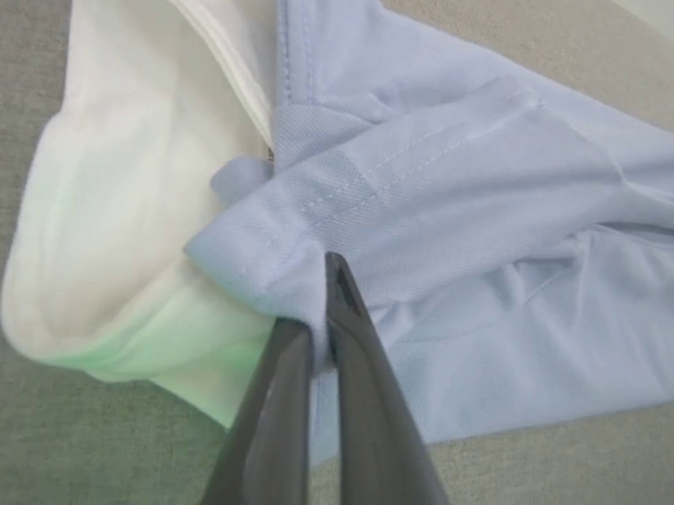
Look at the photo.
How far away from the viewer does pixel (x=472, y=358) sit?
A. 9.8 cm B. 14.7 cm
B
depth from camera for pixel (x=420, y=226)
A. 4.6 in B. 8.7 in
A
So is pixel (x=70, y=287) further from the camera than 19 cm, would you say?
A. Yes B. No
B
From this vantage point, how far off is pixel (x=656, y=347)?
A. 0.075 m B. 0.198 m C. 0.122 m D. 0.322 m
B
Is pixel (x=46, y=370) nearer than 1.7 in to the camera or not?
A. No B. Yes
A
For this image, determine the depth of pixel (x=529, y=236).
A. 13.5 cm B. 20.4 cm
A
